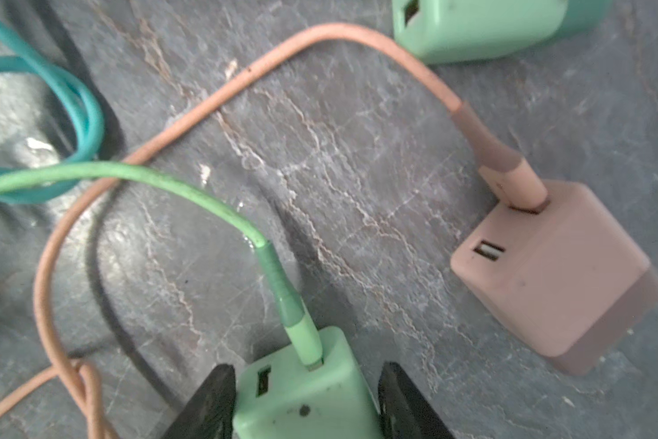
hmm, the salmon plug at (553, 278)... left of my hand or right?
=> right
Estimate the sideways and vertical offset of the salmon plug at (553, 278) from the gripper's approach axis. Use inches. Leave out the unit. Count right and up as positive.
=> 2.8, 1.3
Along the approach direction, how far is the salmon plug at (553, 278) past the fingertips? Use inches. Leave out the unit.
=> 0.4
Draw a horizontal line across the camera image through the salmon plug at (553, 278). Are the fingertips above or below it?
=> below
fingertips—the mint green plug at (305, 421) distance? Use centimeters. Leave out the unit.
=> 1.6
